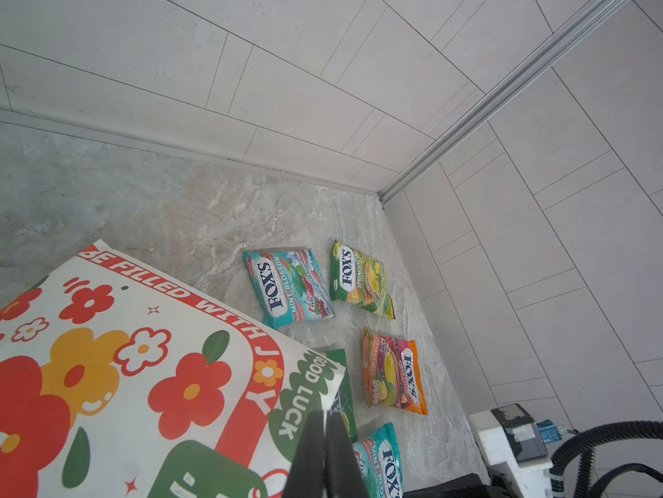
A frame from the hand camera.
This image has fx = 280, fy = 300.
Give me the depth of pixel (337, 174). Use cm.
73.8 centimetres or so.
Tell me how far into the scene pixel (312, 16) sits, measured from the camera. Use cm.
Roughly 41.3 centimetres from the viewpoint.
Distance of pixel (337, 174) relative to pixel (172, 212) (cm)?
Just about 42.7 centimetres.
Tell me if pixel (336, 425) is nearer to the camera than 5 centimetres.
No.
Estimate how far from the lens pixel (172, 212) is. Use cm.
It's roughly 43.0 centimetres from the lens.
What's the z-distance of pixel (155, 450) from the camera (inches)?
About 5.6 inches.
